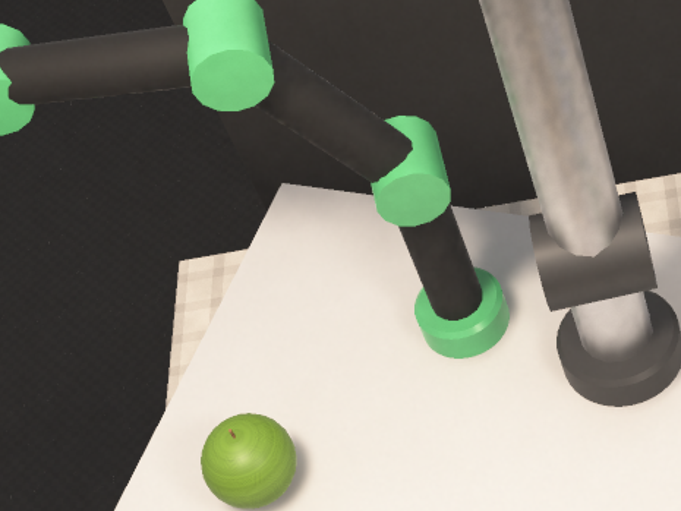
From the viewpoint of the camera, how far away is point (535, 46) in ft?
3.757

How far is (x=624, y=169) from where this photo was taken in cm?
190.9

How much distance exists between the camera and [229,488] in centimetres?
138.2

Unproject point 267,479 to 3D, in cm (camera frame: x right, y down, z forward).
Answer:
(-5.5, 17.0, 138.0)

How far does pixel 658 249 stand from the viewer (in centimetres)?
146.8

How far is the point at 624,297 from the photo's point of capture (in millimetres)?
1316

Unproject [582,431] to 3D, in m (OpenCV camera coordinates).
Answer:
(0.185, 0.135, 1.382)

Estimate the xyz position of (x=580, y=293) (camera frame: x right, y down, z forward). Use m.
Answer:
(0.172, 0.027, 1.289)

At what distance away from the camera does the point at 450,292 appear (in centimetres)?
141.0

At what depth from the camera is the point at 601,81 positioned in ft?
5.929

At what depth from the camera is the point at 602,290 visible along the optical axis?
1287mm

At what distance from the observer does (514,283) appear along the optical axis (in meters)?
1.489
